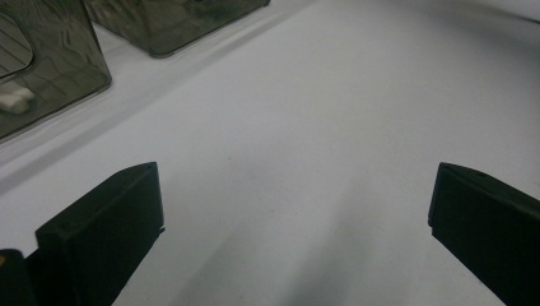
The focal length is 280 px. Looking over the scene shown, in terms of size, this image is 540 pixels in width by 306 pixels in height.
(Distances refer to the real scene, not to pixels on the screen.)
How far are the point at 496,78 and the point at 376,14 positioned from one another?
135 millimetres

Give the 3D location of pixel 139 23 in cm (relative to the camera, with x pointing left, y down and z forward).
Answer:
(9.1, -9.0, 19.1)

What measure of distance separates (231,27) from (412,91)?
0.540 ft

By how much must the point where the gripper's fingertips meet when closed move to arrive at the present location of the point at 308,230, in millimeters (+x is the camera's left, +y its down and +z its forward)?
(-9, 30, 23)

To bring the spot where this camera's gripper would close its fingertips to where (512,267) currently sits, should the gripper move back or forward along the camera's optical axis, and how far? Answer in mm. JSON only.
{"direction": "back", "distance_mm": 50}

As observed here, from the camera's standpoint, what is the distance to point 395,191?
0.514 feet

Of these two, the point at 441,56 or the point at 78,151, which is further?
the point at 441,56

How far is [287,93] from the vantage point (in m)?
0.200

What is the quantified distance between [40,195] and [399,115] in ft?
0.723

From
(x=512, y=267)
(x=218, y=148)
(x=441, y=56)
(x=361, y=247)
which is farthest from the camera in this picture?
(x=441, y=56)

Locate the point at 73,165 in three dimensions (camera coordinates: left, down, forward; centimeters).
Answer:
(10.3, 0.6, 14.3)

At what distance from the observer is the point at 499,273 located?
0.067m

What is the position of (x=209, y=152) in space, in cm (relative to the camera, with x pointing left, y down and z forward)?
(3.5, 0.0, 15.9)

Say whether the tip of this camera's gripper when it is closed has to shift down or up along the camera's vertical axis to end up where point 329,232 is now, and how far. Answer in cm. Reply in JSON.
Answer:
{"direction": "down", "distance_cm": 3.2}

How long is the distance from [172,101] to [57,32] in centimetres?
6.7

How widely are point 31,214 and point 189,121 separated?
0.291 ft

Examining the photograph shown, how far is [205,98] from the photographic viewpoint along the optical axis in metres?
0.187

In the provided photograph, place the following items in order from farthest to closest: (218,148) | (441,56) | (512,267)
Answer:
(441,56) → (218,148) → (512,267)

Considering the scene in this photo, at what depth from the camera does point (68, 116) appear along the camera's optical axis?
163 mm

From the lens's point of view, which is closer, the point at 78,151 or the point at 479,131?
the point at 78,151

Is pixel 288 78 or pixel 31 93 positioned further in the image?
pixel 288 78

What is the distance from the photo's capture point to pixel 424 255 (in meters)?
0.135

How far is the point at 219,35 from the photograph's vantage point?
238mm

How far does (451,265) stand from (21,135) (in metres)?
0.234

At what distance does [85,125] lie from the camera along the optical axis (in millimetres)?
160

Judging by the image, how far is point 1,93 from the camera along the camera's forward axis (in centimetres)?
13.5

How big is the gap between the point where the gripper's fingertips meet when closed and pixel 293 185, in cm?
3.9
